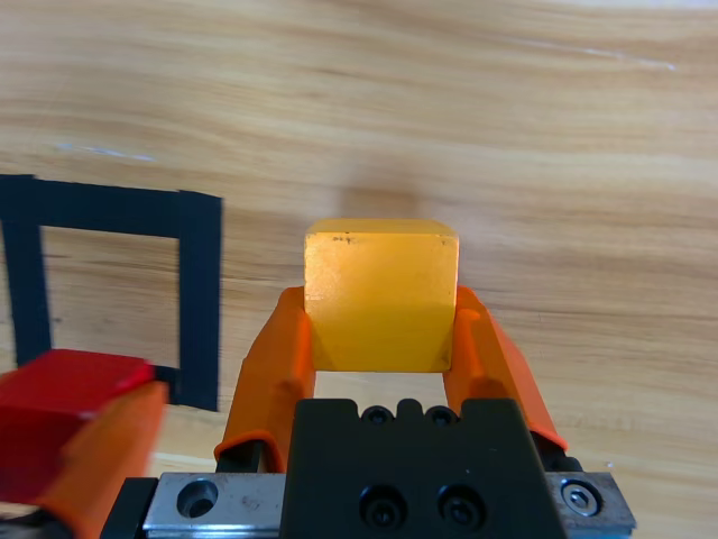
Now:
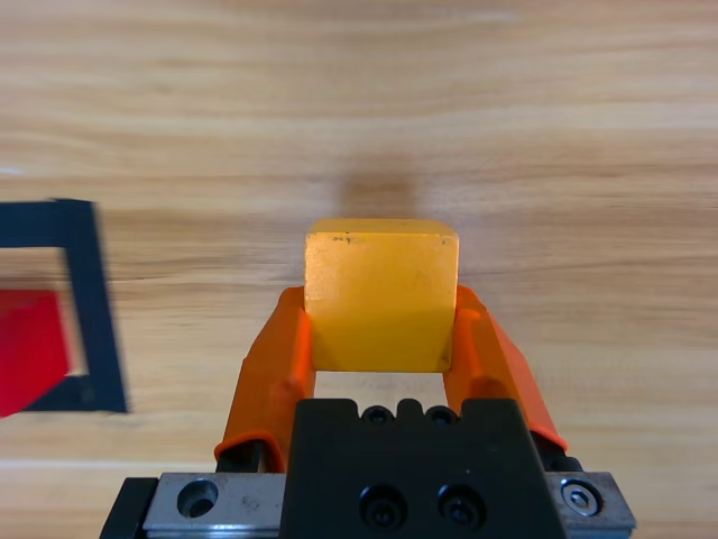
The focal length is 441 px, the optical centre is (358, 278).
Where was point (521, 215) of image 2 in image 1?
[651, 258]
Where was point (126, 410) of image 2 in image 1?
[216, 407]
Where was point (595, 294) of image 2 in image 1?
[711, 344]
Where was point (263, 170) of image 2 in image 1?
[400, 185]
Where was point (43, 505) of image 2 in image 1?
hidden
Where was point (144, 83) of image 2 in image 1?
[294, 85]
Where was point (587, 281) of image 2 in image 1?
[705, 330]
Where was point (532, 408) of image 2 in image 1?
on the gripper
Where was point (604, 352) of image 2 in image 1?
[710, 401]
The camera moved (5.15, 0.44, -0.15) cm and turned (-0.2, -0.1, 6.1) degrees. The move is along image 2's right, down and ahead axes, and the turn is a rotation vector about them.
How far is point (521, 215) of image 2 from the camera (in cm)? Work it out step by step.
Same point in image 1: (651, 258)
Lens distortion: small
Corrected for the turn = (651, 258) rotated by (0.2, 0.1, -6.1) degrees = (648, 225)
Disparity in x = 648 - 521 = 127 px
Pixels from centre = 648 - 358 = 290 px
Depth = (focal length × move right - pixels from centre × move ahead) / disparity = (441 × 5.15 - 290 × (-0.15)) / 127 = (2271.15 - (-43.5)) / 127 = 2314.65 / 127 = 18.2 cm
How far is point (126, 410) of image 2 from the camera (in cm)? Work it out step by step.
Same point in image 1: (216, 407)
Lens distortion: small
Corrected for the turn = (216, 407) rotated by (0.2, 0.1, -6.1) degrees = (231, 420)
Disparity in x = 231 - 126 = 105 px
Pixels from centre = 231 - 358 = -127 px
Depth = (focal length × move right - pixels from centre × move ahead) / disparity = (441 × 5.15 - (-127) × (-0.15)) / 105 = (2271.15 - 19.05) / 105 = 2252.1 / 105 = 21.4 cm
